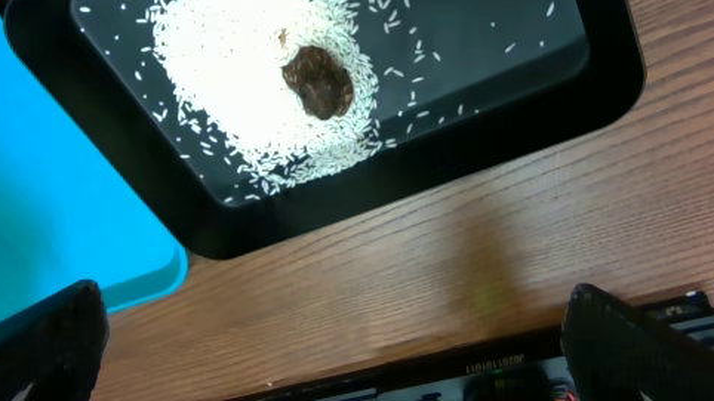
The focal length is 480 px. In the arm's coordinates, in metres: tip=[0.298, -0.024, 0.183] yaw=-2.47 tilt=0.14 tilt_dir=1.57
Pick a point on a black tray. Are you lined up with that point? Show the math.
Black tray: at (568, 88)
Spot straight below the gripper: (364, 20)
Offset right in the image ≈ 0.110 m
Offset up in the image ≈ -0.032 m
Image right, in the arm's axes = (cos(yaw), sin(yaw)) = (cos(-2.47), sin(-2.47)) = (-0.783, -0.622)
Image up, in the arm's axes = (-sin(yaw), cos(yaw)) = (0.622, -0.783)
Move = offset right * image right + offset up * image up = 0.110 * (-0.783, -0.622) + (-0.032) * (0.622, -0.783) = (-0.106, -0.043) m
New position = tip + move = (0.298, -0.024) + (-0.106, -0.043) = (0.192, -0.067) m
Distance to move = sqrt((-0.106)^2 + (-0.043)^2) = 0.114 m
Lined up (within 0.02 m)? 0.114 >= 0.02, so no
